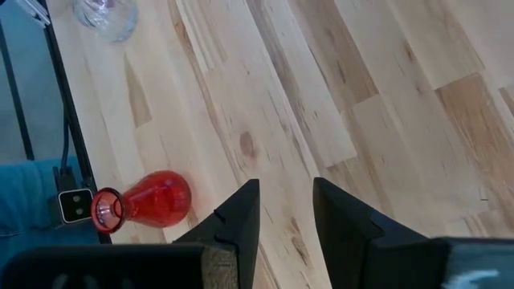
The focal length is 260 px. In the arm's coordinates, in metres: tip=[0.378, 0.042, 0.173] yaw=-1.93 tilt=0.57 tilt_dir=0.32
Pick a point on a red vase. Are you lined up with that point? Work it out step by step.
Red vase: at (154, 204)
Spot straight below the gripper: (336, 175)
Error right in the image ~ -0.185 m
Error up in the image ~ -0.032 m
Image right, in the arm's axes = (cos(yaw), sin(yaw)) = (cos(-1.93), sin(-1.93)) = (-0.352, -0.936)
Image up, in the arm's axes = (-sin(yaw), cos(yaw)) = (0.936, -0.352)
Move = error right * image right + error up * image up = -0.185 * (-0.352, -0.936) + (-0.032) * (0.936, -0.352) = (0.035, 0.184) m
New position = tip + move = (0.378, 0.042) + (0.035, 0.184) = (0.413, 0.226) m
Distance to move = sqrt(0.035**2 + 0.184**2) = 0.187 m
Lined up (within 0.02 m)? 0.187 >= 0.02, so no
